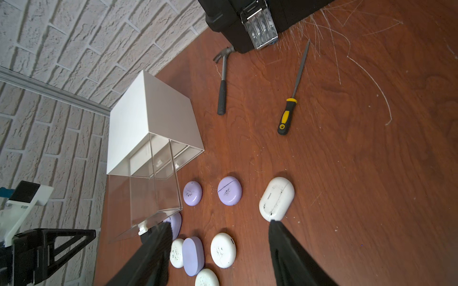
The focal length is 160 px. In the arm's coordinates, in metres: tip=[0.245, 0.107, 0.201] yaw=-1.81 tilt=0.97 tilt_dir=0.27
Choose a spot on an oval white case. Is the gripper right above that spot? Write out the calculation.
Oval white case: at (277, 198)
Spot straight below the gripper: (295, 214)
Offset right in the picture ≈ -0.018 m
Offset up in the picture ≈ 0.021 m
Picture right, in the arm's axes = (cos(yaw), sin(yaw)) = (cos(-1.81), sin(-1.81)) = (-0.237, -0.972)
Picture up, in the arm's axes = (-sin(yaw), cos(yaw)) = (0.972, -0.237)
Move = offset right × picture right + offset up × picture up = -0.018 × (-0.237, -0.972) + 0.021 × (0.972, -0.237) = (0.025, 0.013) m
New position = tip + move = (0.245, 0.107) + (0.025, 0.013) = (0.270, 0.120) m
Length of the move = √(0.025² + 0.013²) = 0.028 m
Lined up (within 0.02 m)? 0.028 ≥ 0.02, so no
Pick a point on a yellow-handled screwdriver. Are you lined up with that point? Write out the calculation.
Yellow-handled screwdriver: at (287, 117)
Spot straight below the gripper: (295, 214)
Offset right in the picture ≈ 0.010 m (measured parallel to the ground, though from here the point appears left of the landing spot)
Offset up in the picture ≈ 0.142 m
Picture right, in the arm's axes = (cos(yaw), sin(yaw)) = (cos(-1.81), sin(-1.81)) = (-0.237, -0.972)
Picture up, in the arm's axes = (-sin(yaw), cos(yaw)) = (0.972, -0.237)
Move = offset right × picture right + offset up × picture up = 0.010 × (-0.237, -0.972) + 0.142 × (0.972, -0.237) = (0.136, -0.043) m
New position = tip + move = (0.245, 0.107) + (0.136, -0.043) = (0.381, 0.064) m
Length of the move = √(0.136² + (-0.043)²) = 0.143 m
Lined up (within 0.02 m)? 0.143 ≥ 0.02, so no
